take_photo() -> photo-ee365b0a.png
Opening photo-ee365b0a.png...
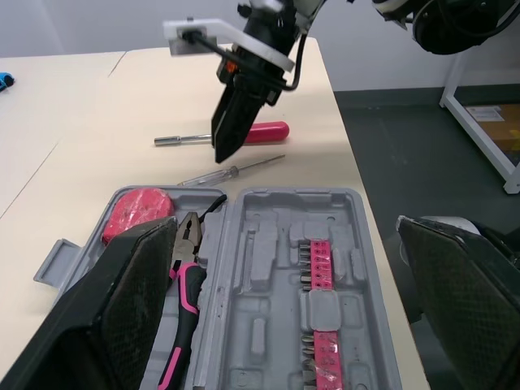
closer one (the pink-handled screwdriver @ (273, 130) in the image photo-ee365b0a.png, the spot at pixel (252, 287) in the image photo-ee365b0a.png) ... The spot at pixel (252, 287) in the image photo-ee365b0a.png.
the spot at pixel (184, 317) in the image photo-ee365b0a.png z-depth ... 228 millimetres.
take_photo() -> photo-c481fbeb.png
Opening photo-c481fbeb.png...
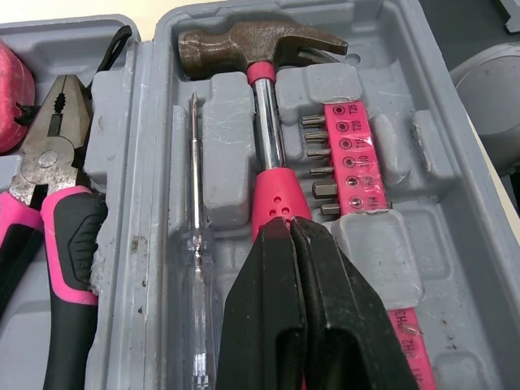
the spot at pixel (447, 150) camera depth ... 114 millimetres.
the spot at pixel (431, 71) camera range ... 125 millimetres.
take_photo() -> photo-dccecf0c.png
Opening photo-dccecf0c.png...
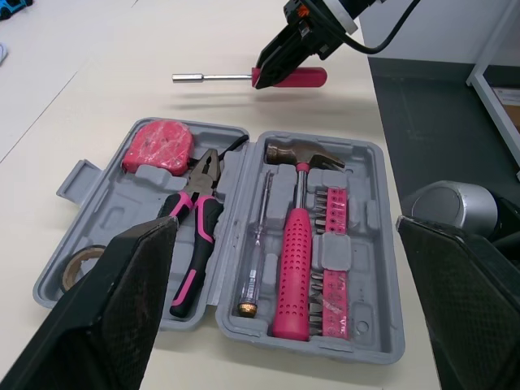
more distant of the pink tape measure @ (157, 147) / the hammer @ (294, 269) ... The pink tape measure.
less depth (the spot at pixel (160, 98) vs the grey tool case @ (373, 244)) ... The grey tool case @ (373, 244).
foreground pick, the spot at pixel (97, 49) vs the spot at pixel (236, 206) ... The spot at pixel (236, 206).
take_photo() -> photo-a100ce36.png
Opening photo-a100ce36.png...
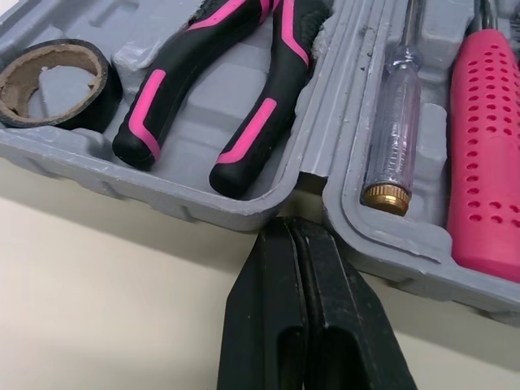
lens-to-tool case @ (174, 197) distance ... 81 millimetres.
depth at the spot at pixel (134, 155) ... 93 millimetres.
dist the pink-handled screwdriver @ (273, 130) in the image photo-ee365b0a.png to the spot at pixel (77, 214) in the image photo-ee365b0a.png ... 240 millimetres.
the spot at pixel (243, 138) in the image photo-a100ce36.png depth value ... 91 millimetres.
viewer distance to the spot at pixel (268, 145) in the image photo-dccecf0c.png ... 304 millimetres.
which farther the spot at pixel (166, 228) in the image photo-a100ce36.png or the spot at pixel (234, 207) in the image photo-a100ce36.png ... The spot at pixel (166, 228) in the image photo-a100ce36.png.
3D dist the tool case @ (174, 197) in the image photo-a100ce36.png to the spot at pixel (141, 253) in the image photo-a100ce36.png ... 28 millimetres.
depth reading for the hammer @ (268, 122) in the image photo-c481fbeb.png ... 126 millimetres.
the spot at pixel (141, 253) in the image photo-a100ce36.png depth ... 98 millimetres.
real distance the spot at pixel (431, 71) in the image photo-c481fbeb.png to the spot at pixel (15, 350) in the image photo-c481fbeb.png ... 180 millimetres.
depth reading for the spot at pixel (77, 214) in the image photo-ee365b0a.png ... 339 millimetres.
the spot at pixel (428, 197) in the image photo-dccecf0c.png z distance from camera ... 380 millimetres.
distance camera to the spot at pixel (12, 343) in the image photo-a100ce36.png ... 86 millimetres.
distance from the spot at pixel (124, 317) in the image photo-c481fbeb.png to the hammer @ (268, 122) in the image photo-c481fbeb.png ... 84 millimetres.
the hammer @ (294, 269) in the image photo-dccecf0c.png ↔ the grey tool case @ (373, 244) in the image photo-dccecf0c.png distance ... 73 millimetres.
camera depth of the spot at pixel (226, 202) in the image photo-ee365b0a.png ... 305 millimetres.
